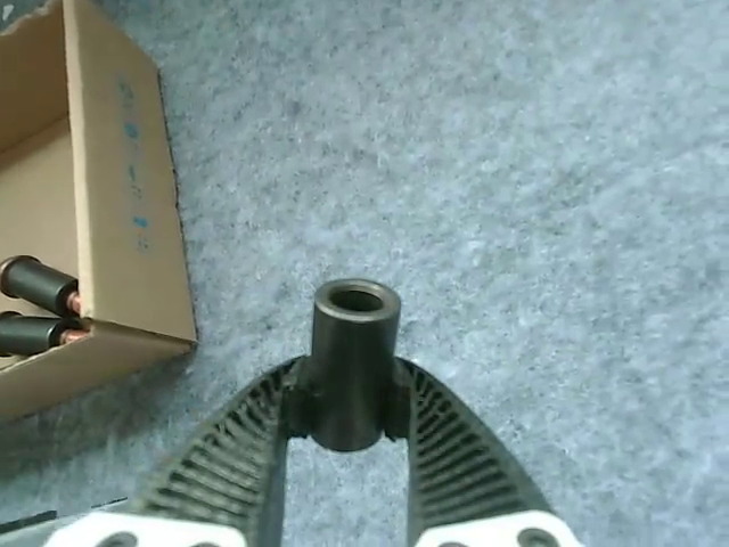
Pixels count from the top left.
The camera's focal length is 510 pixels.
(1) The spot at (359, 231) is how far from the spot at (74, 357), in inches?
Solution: 4.3 inches
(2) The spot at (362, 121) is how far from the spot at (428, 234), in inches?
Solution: 2.3 inches
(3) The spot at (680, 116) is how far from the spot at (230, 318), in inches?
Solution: 6.9 inches
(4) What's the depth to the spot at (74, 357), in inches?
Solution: 7.1 inches
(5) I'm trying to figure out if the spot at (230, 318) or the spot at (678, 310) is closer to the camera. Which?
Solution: the spot at (678, 310)
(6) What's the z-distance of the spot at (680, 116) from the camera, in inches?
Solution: 6.6 inches
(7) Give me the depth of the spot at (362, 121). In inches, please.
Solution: 8.2 inches
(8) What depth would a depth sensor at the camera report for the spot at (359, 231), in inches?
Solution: 7.7 inches
